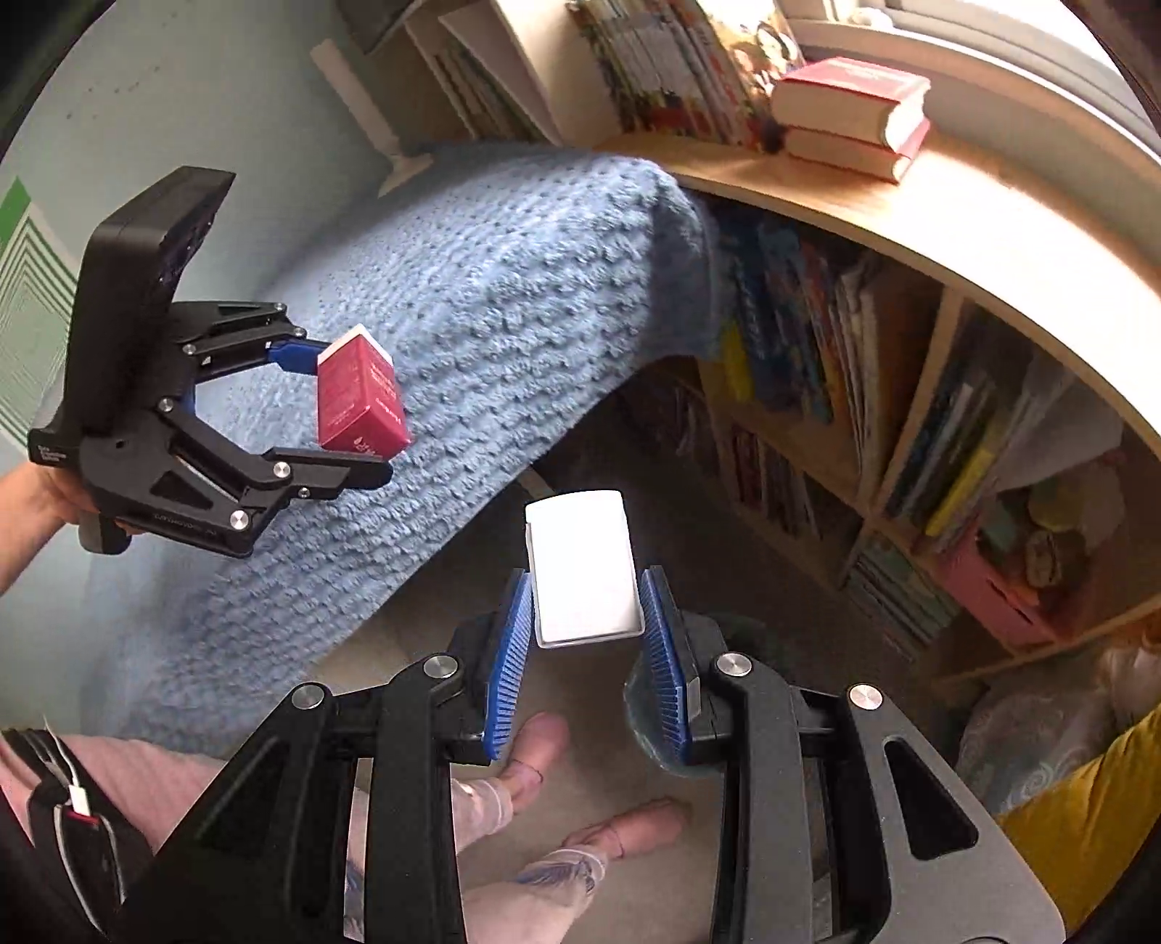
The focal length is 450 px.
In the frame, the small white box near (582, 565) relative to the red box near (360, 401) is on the right.
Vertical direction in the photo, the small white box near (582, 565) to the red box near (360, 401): up.
